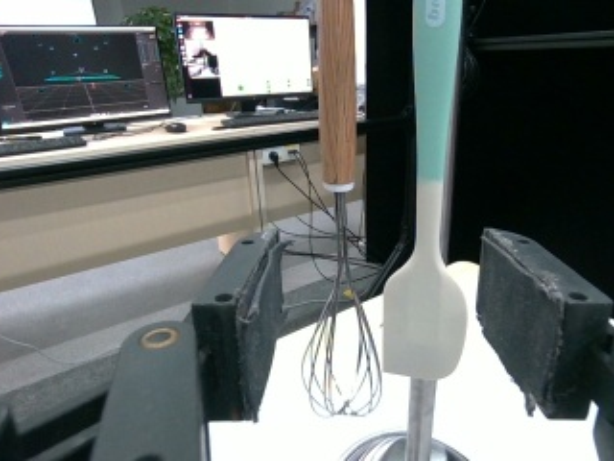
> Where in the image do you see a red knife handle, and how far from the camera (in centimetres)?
No red knife handle in view, so I can't say.
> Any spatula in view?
Yes.
